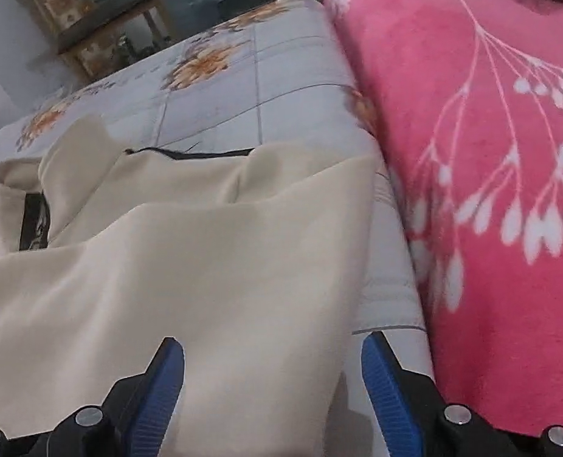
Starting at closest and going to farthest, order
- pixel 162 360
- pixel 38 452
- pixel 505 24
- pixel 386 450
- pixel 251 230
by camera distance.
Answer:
1. pixel 38 452
2. pixel 162 360
3. pixel 386 450
4. pixel 251 230
5. pixel 505 24

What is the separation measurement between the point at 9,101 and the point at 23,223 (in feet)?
4.94

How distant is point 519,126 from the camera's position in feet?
0.57

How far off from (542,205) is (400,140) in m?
0.11

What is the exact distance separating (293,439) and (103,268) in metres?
0.13

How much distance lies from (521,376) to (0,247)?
409 millimetres

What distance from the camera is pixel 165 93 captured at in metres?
0.37

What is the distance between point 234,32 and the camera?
411mm

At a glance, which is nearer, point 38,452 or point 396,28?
point 38,452

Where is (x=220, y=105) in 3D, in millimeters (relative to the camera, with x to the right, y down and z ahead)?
(-53, -109, 316)

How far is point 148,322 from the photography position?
0.534ft

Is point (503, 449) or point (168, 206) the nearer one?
point (503, 449)

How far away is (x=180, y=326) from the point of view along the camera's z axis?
161mm

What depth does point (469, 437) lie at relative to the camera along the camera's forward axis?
0.06 meters

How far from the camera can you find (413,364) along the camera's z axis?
14.8 centimetres

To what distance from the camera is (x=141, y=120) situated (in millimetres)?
355

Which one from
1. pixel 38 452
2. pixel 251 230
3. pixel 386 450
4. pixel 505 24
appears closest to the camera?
pixel 38 452

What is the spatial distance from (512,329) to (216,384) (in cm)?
12.5

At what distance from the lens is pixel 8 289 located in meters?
0.20

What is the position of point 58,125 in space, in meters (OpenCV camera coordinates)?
(-0.301, -0.145, 0.432)

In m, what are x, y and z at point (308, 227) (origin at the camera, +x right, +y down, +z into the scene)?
(0.013, 0.000, 0.178)

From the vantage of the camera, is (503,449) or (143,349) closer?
(503,449)

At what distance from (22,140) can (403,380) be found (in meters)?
0.58
